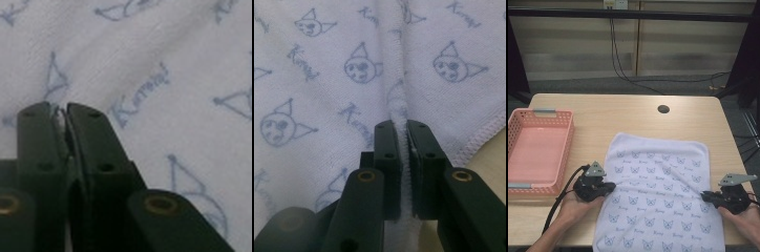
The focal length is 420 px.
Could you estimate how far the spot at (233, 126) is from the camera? Estimated at 14.8 centimetres.
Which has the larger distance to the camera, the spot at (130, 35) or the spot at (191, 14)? My answer is the spot at (191, 14).
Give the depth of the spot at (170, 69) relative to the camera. Roughly 15.2 centimetres.
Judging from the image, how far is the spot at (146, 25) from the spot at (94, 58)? Around 3.0 centimetres, point to point.
